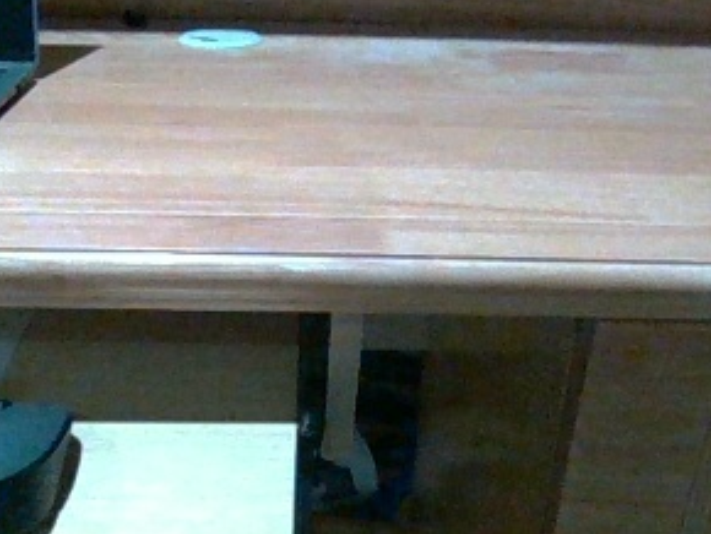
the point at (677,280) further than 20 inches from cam no
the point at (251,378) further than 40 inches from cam no
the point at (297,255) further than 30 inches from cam no
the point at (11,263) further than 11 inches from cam yes
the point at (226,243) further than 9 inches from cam yes
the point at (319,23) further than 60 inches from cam no
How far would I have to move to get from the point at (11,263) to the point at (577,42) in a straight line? around 21.1 inches
